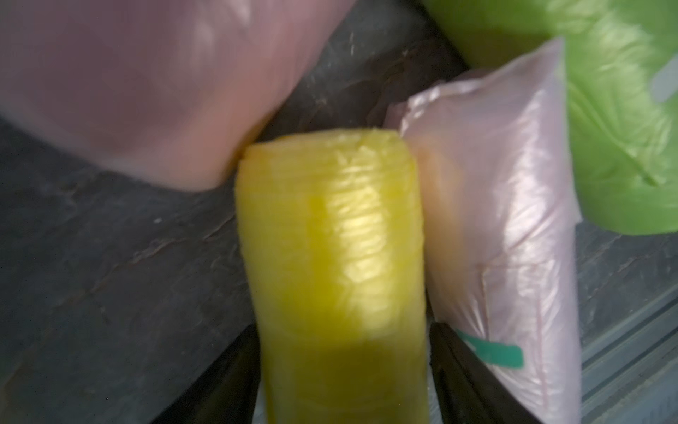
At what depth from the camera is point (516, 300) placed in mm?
71

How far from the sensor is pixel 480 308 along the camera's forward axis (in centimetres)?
7.3

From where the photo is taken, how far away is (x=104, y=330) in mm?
79

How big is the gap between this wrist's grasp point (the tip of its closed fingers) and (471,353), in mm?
46

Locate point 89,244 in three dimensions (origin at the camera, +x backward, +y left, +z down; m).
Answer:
(-0.074, 0.079, 0.011)

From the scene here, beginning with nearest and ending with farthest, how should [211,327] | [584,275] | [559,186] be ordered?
[559,186]
[211,327]
[584,275]

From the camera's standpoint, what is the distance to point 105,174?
0.07 metres

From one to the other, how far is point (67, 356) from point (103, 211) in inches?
1.87

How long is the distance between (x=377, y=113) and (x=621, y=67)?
0.07 metres

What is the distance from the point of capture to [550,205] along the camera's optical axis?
0.07m

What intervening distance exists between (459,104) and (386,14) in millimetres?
46

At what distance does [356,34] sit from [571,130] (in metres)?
0.07

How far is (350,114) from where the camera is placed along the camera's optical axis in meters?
0.09

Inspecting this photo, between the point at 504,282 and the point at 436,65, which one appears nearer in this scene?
the point at 504,282

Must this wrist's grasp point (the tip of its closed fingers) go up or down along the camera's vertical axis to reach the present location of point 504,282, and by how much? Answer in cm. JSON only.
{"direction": "up", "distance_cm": 2.9}

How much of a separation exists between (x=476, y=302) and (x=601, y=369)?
0.19 meters

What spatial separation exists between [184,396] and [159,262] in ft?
0.13

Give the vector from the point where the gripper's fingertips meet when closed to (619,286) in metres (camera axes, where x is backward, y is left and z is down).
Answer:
(-0.060, -0.182, -0.001)

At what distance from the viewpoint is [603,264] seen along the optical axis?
0.481 ft

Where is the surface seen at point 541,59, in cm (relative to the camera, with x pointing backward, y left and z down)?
(-6.2, -5.3, -3.6)

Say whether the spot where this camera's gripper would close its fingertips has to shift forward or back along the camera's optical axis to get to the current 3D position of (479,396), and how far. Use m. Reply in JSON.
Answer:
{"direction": "back", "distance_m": 0.035}

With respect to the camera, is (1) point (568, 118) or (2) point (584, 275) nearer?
(1) point (568, 118)

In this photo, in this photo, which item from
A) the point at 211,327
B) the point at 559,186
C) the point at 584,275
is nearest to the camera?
the point at 559,186

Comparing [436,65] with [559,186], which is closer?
[559,186]

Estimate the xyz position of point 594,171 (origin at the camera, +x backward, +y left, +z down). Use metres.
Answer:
(-0.078, -0.083, -0.010)

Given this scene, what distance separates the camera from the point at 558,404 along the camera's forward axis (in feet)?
0.27

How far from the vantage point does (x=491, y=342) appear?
76 mm
